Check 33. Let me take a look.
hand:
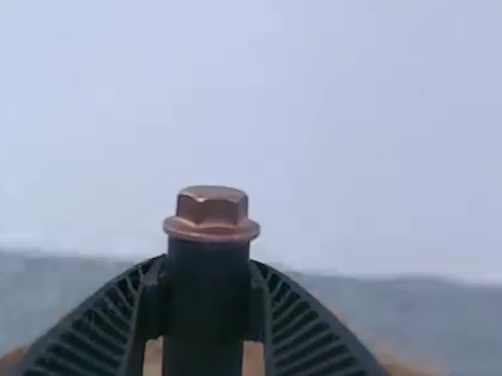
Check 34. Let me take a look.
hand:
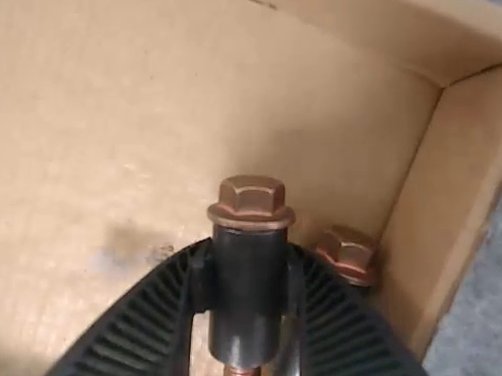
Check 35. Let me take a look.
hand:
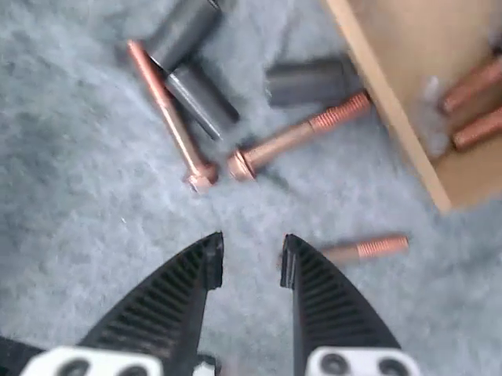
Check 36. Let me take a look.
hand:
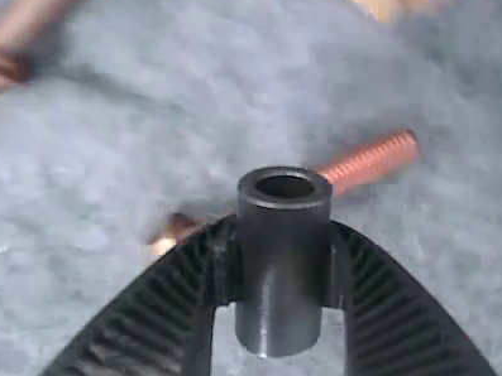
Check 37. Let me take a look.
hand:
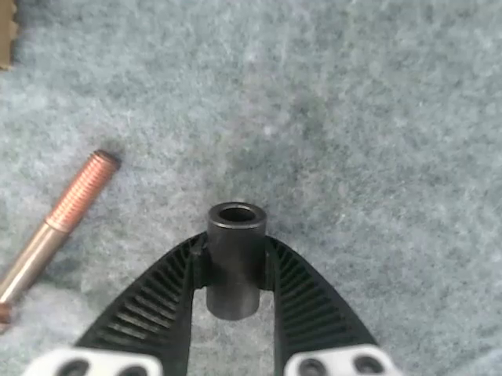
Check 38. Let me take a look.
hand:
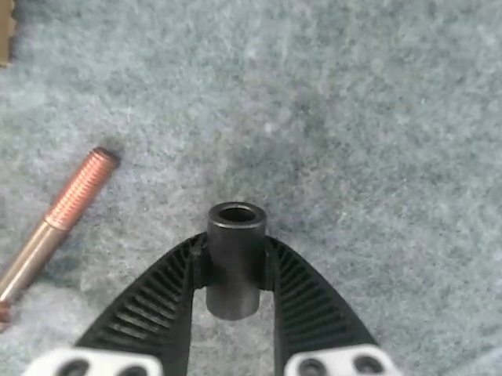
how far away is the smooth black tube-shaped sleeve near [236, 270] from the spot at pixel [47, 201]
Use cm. 7.3 cm.
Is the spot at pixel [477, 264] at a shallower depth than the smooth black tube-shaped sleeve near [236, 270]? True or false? False.
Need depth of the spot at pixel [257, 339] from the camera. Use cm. 13.9 cm.
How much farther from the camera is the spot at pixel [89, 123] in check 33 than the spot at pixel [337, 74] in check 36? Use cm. 26.2 cm.
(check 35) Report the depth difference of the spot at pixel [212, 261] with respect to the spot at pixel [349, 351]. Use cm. 3.7 cm.
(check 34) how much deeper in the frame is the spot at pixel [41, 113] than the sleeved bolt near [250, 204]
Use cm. 3.4 cm.
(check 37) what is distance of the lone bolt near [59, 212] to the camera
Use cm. 12.0 cm.
